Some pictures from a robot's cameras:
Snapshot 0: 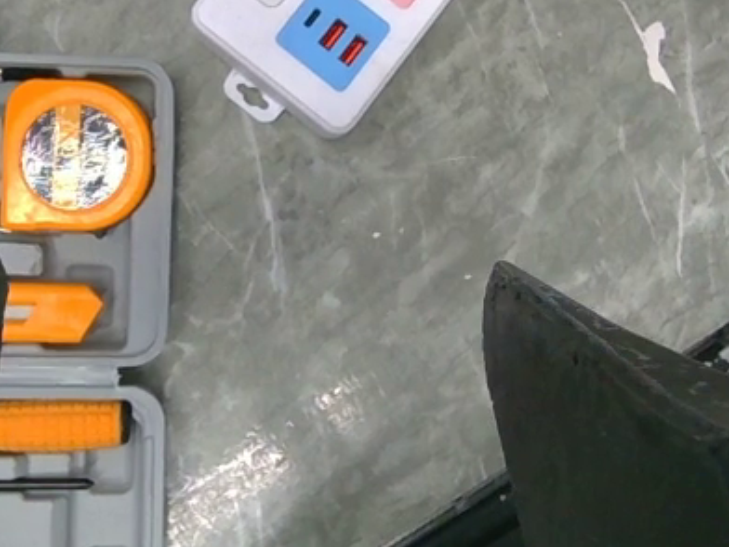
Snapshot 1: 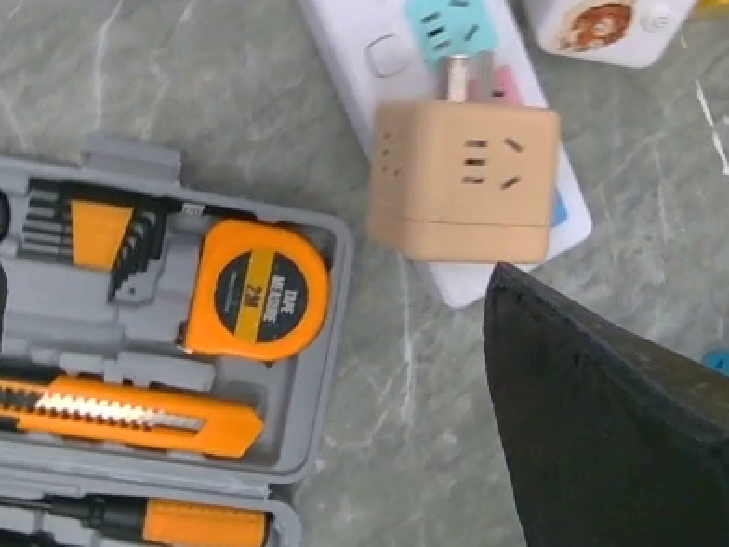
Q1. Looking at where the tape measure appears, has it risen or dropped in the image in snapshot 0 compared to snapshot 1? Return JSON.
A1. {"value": "risen"}

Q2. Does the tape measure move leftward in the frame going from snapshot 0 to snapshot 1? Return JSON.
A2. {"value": "no"}

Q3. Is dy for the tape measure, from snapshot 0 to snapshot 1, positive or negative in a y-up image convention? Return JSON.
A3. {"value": "negative"}

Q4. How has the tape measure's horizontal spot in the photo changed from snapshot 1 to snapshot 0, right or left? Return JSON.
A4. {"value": "left"}

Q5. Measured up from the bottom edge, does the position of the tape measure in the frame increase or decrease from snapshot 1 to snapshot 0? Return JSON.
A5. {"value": "increase"}

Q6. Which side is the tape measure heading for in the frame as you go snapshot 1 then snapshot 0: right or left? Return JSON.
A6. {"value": "left"}

